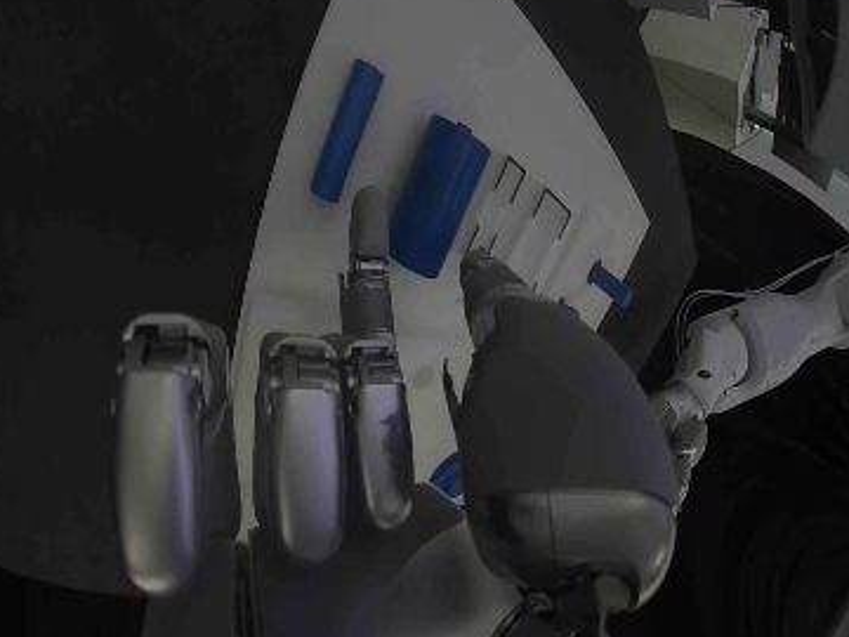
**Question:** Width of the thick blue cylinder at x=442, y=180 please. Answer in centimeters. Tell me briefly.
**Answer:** It measures about 3.0cm.

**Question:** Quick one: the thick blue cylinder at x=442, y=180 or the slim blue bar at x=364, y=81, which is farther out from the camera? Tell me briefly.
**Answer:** Farther: the thick blue cylinder

